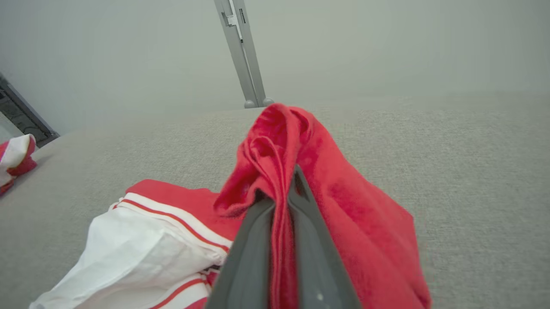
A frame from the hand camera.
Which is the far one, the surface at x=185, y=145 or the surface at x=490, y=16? the surface at x=490, y=16
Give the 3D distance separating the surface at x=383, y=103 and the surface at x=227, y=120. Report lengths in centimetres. 25.9cm
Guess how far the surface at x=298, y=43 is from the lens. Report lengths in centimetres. 59.6cm
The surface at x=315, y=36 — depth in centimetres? 57.8cm
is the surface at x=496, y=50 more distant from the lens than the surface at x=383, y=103 yes
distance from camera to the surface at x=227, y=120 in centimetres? 37.5cm
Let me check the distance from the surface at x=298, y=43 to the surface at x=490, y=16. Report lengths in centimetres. 47.4cm
